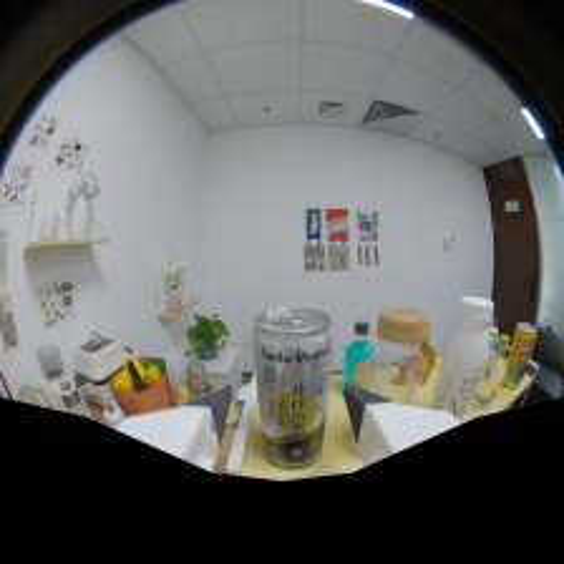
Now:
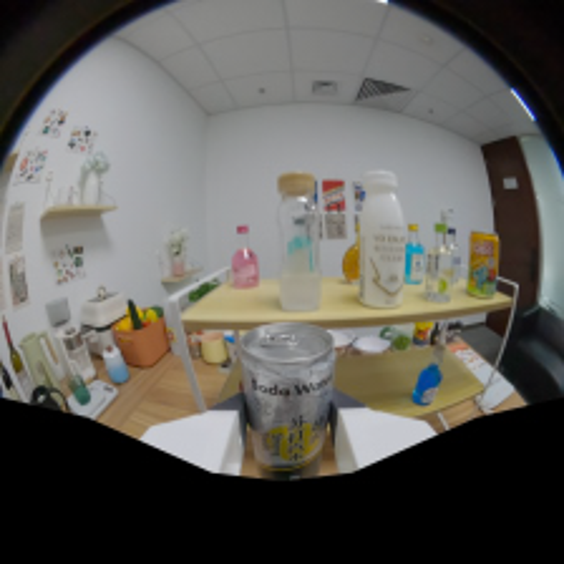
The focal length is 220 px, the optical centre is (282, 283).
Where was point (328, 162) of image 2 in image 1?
[332, 190]
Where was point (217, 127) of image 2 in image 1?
[218, 147]
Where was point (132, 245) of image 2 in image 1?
[126, 279]
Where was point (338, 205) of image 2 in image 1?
[342, 235]
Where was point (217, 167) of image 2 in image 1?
[217, 191]
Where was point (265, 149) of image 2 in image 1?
[267, 174]
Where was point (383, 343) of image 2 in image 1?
hidden
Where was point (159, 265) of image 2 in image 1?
[155, 299]
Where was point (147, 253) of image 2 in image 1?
[142, 287]
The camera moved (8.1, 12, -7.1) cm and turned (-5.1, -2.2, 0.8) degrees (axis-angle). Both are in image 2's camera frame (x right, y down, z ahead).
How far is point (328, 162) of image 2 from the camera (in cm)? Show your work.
Same point in image 1: (332, 190)
Lens distortion: too large to triangulate
Depth by eye ≈ 180.6 cm
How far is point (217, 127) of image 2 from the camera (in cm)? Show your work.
Same point in image 1: (218, 147)
Lens distortion: too large to triangulate
Depth by eye ≈ 178.5 cm
